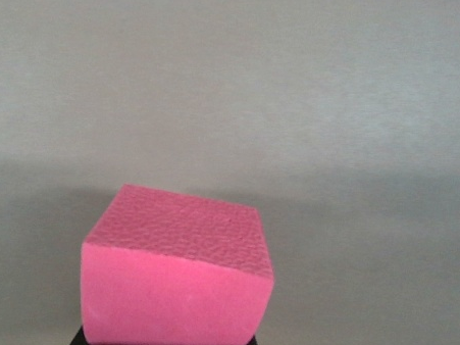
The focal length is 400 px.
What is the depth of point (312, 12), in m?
0.232
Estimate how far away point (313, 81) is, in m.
0.238
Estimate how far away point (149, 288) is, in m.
0.123
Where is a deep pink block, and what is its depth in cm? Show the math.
Location: (176, 275)
Edge pixels: (82, 265), (270, 265)
Apparent size = 270 - 82 = 188 px
Actual size ≈ 6.0 cm
Distance = focal length * actual size / apparent size = 400 * 6.0 / 188 = 12.8 cm
